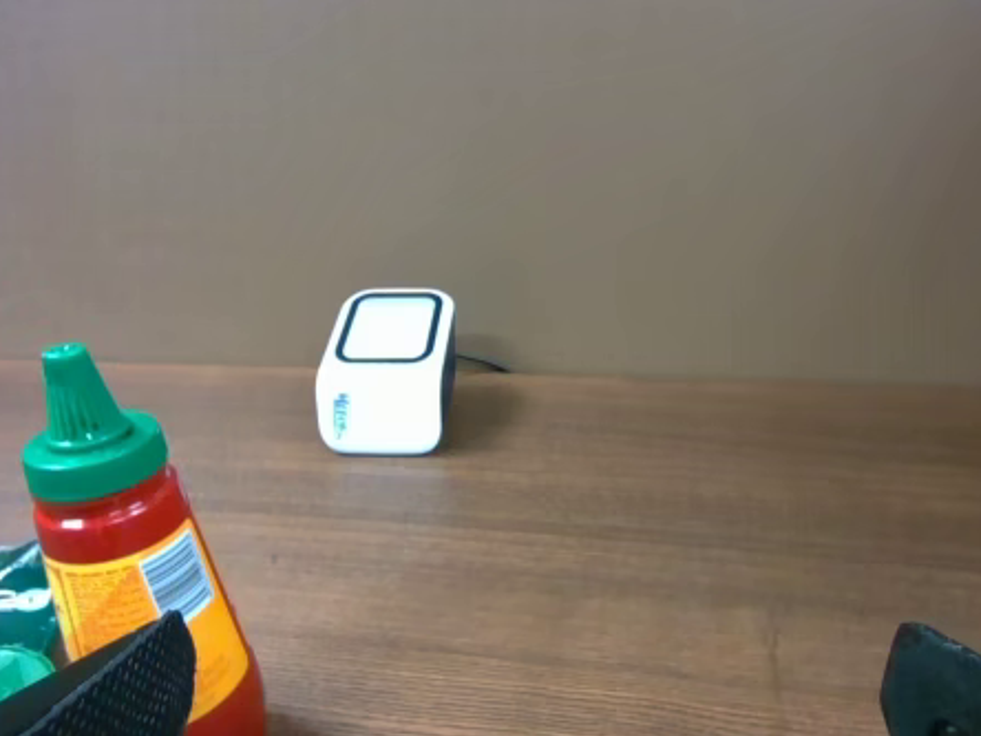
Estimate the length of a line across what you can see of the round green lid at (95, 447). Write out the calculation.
Physical size ≈ 4.1 cm
Endpoints: (95, 368), (95, 498)
Size in the image = 498 - 368 = 130 px
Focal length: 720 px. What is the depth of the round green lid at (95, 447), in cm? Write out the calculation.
Distance from the camera = focal length · physical size / size in the image = 720 · 4.1 / 130 = 22.7 cm
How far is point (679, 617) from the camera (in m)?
0.364
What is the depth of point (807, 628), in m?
0.354
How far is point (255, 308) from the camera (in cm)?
64.9
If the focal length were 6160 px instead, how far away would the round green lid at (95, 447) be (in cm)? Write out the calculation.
Distance from the camera = focal length · physical size / size in the image = 6160 · 4.1 / 130 = 194.3 cm
